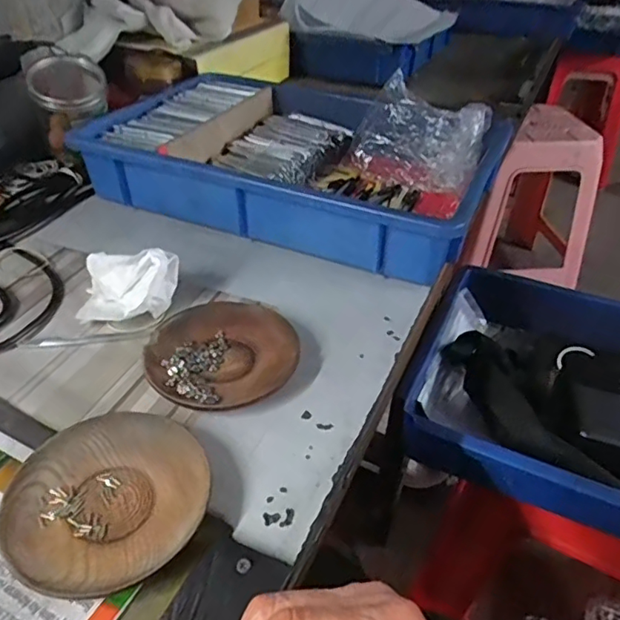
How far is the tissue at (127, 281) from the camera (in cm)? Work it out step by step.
Edge pixels: (87, 289), (175, 289)
Real span ~ 7.7 cm
Span in the image = 175 - 87 = 88 px
Focal length ~ 540 px
Distance from the camera = focal length * real span / span in the image = 540 * 7.7 / 88 = 47.2 cm
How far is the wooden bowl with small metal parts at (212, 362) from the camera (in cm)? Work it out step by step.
Edge pixels: (143, 355), (300, 355)
Real span ~ 12.2 cm
Span in the image = 300 - 143 = 157 px
Distance from the camera = focal length * real span / span in the image = 540 * 12.2 / 157 = 42.0 cm
